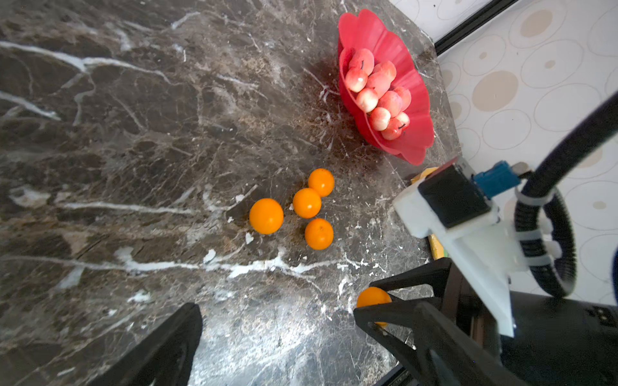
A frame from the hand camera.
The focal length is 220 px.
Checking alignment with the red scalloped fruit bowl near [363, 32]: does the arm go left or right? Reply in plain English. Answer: To line up with the red scalloped fruit bowl near [363, 32], the gripper must shift right.
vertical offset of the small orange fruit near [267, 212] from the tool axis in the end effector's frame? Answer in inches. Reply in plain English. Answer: The TCP, moving up or down in the gripper's own frame to center on the small orange fruit near [267, 212], needs to go 0.8 in down.
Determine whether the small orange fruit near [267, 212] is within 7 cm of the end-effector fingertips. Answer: Nope
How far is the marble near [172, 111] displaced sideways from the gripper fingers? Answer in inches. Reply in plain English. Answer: The horizontal offset in the image from the tool tip to the marble near [172, 111] is 4.9 in to the left.
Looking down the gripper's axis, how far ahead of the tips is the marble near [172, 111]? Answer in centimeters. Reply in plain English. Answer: The approach-axis offset between the TCP and the marble near [172, 111] is 15.0 cm.
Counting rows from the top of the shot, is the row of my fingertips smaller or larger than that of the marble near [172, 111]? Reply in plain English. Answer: The row number is larger for the fingertips.
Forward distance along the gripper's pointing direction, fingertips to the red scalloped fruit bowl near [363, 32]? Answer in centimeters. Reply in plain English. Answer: Only counting the approach direction, the red scalloped fruit bowl near [363, 32] is forward of the fingertip plane by 38.5 cm.
